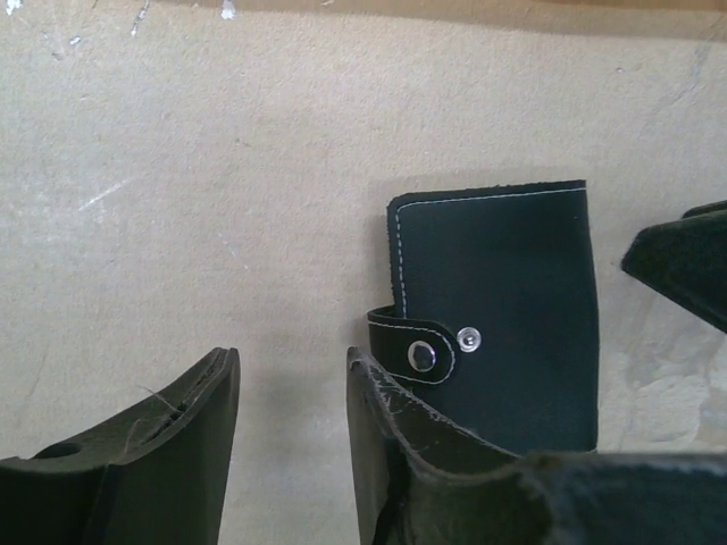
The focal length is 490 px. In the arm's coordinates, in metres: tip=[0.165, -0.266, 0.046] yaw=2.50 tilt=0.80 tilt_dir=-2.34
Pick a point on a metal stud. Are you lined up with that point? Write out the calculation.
Metal stud: pixel (420, 354)
Going straight down, the gripper lands at: (282, 340)
Error right in the image ≈ 0.045 m
Error up in the image ≈ -0.002 m
Image right, in the arm's axes = (cos(yaw), sin(yaw)) = (cos(2.50), sin(2.50)) = (-0.801, 0.598)
Image up, in the arm's axes = (-sin(yaw), cos(yaw)) = (-0.598, -0.801)
Move = error right × image right + error up × image up = 0.045 × (-0.801, 0.598) + (-0.002) × (-0.598, -0.801) = (-0.035, 0.029) m
New position = tip + move = (0.165, -0.266) + (-0.035, 0.029) = (0.130, -0.237) m
Distance to move = √((-0.035)² + 0.029²) = 0.045 m
Lined up (within 0.02 m)? 0.045 ≥ 0.02, so no
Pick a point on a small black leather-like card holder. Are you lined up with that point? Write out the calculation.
Small black leather-like card holder: pixel (484, 337)
Going straight down, the gripper lands at: (282, 340)
Error right in the image ≈ 0.070 m
Error up in the image ≈ 0.003 m
Image right, in the arm's axes = (cos(yaw), sin(yaw)) = (cos(2.50), sin(2.50)) = (-0.801, 0.598)
Image up, in the arm's axes = (-sin(yaw), cos(yaw)) = (-0.598, -0.801)
Move = error right × image right + error up × image up = 0.070 × (-0.801, 0.598) + 0.003 × (-0.598, -0.801) = (-0.058, 0.039) m
New position = tip + move = (0.165, -0.266) + (-0.058, 0.039) = (0.107, -0.227) m
Distance to move = √((-0.058)² + 0.039²) = 0.070 m
Lined up (within 0.02 m)? 0.070 ≥ 0.02, so no
